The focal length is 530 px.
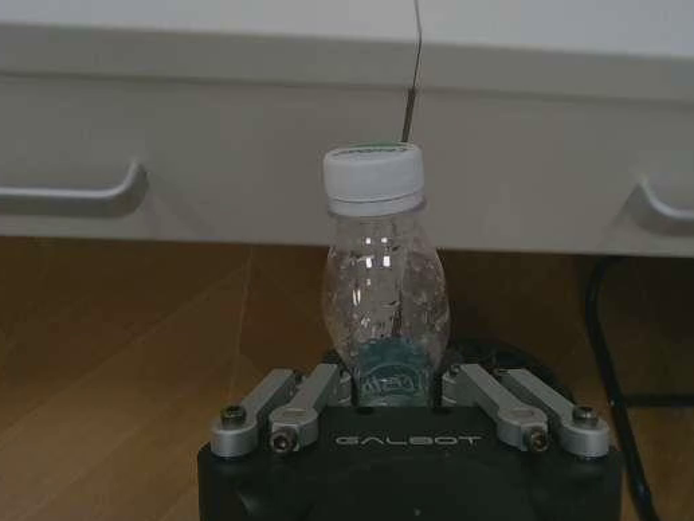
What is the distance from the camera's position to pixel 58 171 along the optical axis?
296 millimetres

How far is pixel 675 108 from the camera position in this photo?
0.242m

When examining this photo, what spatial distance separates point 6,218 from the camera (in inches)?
12.21

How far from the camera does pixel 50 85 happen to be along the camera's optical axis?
24.8cm

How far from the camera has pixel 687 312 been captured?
3.417 ft

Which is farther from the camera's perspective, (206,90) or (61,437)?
(61,437)

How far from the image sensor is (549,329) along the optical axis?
3.315 feet

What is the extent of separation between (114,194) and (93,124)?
0.122ft

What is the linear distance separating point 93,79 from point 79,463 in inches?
30.64

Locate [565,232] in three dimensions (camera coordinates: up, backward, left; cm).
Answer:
(1.7, -33.0, -13.9)

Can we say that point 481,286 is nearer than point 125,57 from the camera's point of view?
No

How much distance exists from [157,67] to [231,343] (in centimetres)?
77.2

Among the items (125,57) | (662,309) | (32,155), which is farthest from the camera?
(662,309)

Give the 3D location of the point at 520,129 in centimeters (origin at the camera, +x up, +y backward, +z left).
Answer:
(6.6, -26.1, -8.8)

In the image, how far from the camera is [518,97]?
24.1 cm

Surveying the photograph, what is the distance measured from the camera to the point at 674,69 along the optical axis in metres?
0.222

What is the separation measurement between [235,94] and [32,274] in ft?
3.078
